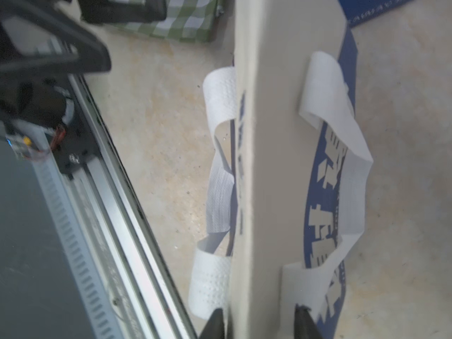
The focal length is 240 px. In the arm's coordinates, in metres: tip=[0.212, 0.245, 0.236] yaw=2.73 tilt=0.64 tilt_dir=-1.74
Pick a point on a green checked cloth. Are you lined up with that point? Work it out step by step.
Green checked cloth: pixel (193, 2)
Where the gripper would land, going straight down: (262, 313)
Error right in the image ≈ -0.147 m
Error up in the image ≈ 0.341 m
Image right, in the arm's axes = (cos(yaw), sin(yaw)) = (cos(2.73), sin(2.73)) = (-0.916, 0.400)
Image up, in the arm's axes = (-sin(yaw), cos(yaw)) = (-0.400, -0.916)
Move = error right × image right + error up × image up = -0.147 × (-0.916, 0.400) + 0.341 × (-0.400, -0.916) = (-0.002, -0.371) m
New position = tip + move = (0.212, 0.245) + (-0.002, -0.371) = (0.210, -0.126) m
Distance to move = √((-0.002)² + (-0.371)²) = 0.371 m
Lined up (within 0.02 m)? 0.371 ≥ 0.02, so no
